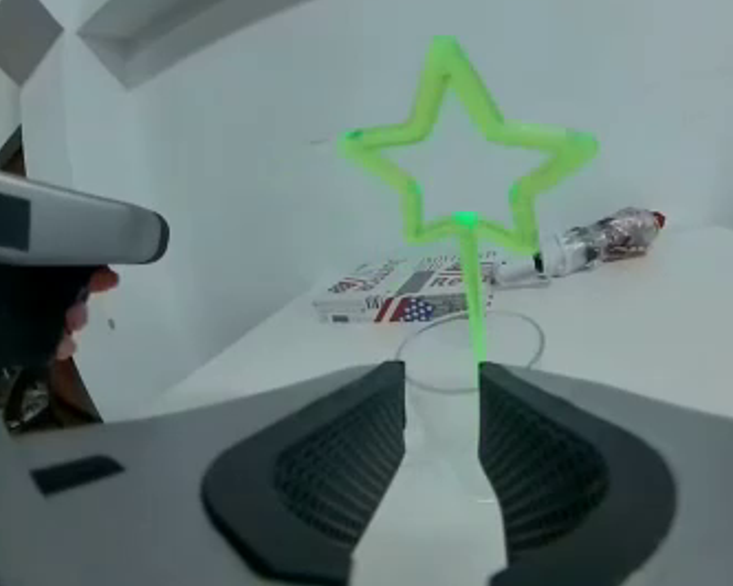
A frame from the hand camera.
Q1. From the camera, how far is the green star stick at 458,168? Roughly is fine.
A1. 537 mm

Q2. Point 588,324 is how far from the green star stick at 458,168? Roughly is fine.
A2. 350 mm

Q3. How far off is point 480,190 from whoever took this picture? Roughly is fine.
A3. 537 mm

